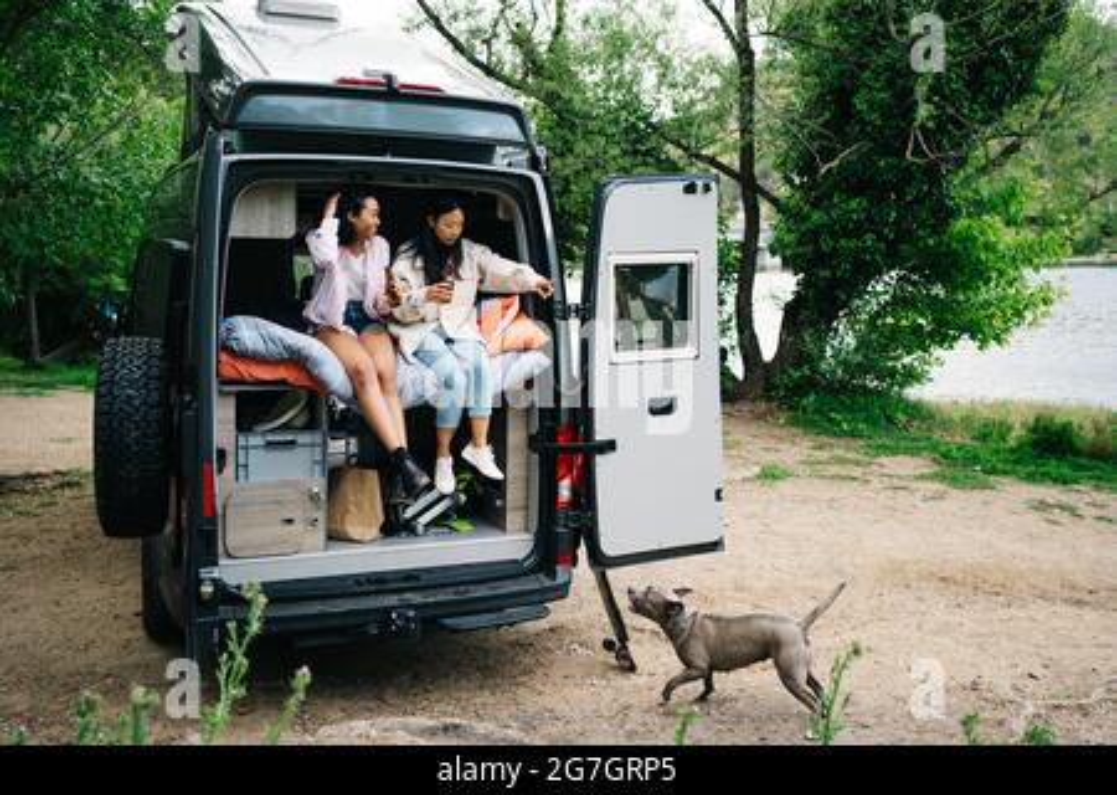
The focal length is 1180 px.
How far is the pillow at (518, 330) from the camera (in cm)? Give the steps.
Endpoints: (479, 330), (547, 330)
Real span ≈ 32.8 cm
Span in the image = 547 - 479 = 68 px
Distance = focal length × real span / span in the image = 1180 × 32.8 / 68 = 569.2 cm
